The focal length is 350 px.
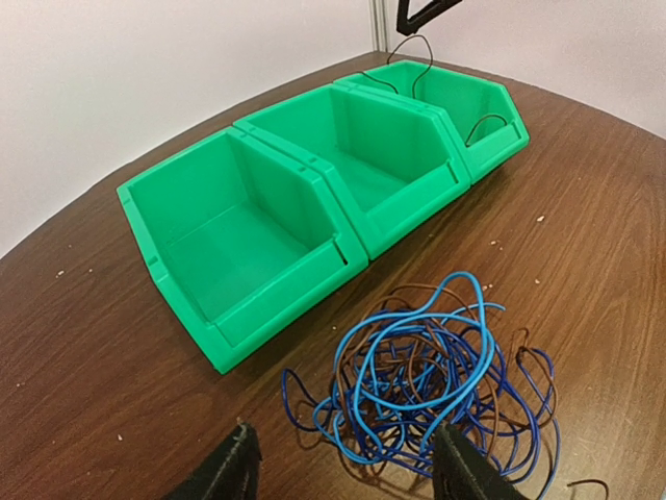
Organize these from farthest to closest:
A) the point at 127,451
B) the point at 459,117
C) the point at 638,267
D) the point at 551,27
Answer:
the point at 551,27 → the point at 459,117 → the point at 638,267 → the point at 127,451

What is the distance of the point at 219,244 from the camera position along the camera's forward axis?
302mm

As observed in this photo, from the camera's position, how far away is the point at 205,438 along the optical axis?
187 millimetres

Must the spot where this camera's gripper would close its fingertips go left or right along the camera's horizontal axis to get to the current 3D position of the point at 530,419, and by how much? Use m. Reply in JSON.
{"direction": "right", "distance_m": 0.109}

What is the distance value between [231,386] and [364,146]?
0.26 m

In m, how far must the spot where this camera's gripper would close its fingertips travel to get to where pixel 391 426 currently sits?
0.09

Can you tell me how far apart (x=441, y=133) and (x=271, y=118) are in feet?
0.52

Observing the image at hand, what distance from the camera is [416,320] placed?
6.11 inches

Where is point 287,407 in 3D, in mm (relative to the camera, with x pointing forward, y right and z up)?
(198, -33, -89)

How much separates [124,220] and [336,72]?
0.48 m

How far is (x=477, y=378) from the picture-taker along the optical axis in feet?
0.40

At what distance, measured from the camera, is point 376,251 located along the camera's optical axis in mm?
232

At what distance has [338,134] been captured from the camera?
0.37m

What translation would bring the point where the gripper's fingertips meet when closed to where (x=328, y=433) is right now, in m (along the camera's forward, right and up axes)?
(0.082, -0.008, -0.041)

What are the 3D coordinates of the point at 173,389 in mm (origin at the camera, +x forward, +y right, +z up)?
(212, -116, -89)

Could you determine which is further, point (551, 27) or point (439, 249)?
point (551, 27)

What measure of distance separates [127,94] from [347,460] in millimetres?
569

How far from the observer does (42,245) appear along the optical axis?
36.0cm

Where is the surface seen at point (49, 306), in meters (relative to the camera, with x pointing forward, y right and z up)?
(0.280, -0.309, -0.049)

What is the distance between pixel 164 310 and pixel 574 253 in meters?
0.34

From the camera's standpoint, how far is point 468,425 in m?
0.17

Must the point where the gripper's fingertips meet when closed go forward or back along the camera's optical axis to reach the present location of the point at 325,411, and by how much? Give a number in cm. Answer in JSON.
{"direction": "forward", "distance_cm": 10.2}

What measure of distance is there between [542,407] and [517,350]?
4.2cm

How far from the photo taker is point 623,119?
16.48 inches

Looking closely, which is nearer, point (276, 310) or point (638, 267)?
point (276, 310)

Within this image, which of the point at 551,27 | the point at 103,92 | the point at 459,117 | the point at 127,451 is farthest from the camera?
the point at 551,27
